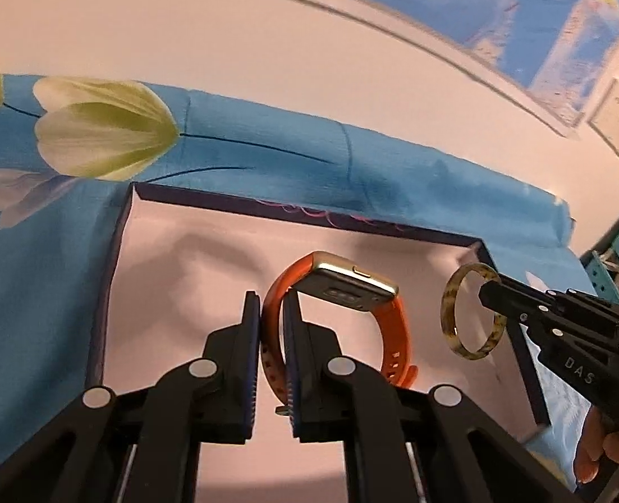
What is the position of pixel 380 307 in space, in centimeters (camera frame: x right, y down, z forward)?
(3.1, 2.4, 14.5)

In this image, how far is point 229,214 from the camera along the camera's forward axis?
212 millimetres

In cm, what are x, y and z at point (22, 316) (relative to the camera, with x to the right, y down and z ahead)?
(-14.5, 3.9, 13.0)

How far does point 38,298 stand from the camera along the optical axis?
0.140 meters

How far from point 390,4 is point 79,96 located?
250mm

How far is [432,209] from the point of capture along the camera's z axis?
371 mm

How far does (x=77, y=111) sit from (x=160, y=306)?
0.164 meters

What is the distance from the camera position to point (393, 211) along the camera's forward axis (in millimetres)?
351

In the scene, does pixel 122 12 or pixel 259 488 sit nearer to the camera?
pixel 259 488

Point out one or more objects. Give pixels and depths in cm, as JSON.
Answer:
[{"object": "orange watch", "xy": [339, 300], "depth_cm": 14.4}]

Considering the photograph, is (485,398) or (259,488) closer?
(259,488)

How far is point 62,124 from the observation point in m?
0.200

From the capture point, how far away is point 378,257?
10.43 inches

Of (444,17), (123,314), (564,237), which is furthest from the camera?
(564,237)

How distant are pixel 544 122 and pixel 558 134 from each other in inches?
2.08

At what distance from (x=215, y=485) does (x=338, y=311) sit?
0.130m

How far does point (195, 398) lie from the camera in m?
0.068

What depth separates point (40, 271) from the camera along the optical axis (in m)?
0.148
